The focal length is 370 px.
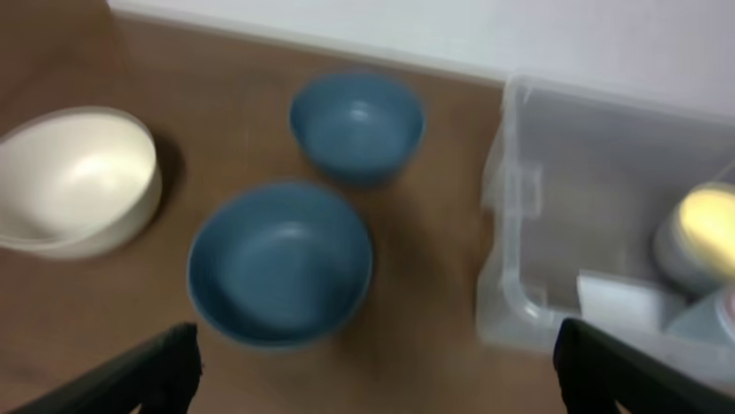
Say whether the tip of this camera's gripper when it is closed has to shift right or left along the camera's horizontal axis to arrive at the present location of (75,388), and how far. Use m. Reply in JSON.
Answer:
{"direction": "left", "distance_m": 0.050}

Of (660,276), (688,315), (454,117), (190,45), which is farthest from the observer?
(190,45)

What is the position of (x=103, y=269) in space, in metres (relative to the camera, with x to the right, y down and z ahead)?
(-0.281, 0.065, 0.389)

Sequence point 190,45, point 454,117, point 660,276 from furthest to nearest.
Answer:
point 190,45, point 454,117, point 660,276

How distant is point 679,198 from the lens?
483 millimetres

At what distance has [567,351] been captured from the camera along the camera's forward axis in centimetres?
8.4

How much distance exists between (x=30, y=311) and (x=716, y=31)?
863 mm

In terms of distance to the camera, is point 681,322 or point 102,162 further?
point 102,162

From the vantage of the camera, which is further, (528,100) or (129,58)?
(129,58)

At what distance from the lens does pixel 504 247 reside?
0.288 m

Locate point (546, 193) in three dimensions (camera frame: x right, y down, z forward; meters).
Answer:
(0.226, -0.018, 0.477)

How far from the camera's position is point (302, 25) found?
590mm

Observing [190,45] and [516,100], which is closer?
[516,100]

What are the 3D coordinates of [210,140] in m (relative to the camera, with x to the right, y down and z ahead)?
(-0.209, -0.088, 0.487)

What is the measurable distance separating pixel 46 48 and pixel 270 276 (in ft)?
1.693

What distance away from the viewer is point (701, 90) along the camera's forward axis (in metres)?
0.560

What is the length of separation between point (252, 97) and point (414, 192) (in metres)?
0.271

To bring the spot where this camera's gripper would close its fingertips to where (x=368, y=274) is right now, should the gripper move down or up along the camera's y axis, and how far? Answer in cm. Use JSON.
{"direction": "down", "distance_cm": 2.7}

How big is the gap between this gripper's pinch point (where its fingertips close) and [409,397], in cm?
29.2

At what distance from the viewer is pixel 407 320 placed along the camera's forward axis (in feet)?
1.260

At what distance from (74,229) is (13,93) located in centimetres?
26.2

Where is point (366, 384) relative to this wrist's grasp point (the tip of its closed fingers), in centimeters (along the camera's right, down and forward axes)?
(-0.2, 13.3, 25.5)

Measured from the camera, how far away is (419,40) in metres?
0.576

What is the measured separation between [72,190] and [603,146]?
63.2cm

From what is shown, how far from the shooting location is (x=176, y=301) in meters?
0.378

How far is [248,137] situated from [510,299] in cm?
38.0

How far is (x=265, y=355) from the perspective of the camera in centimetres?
35.7
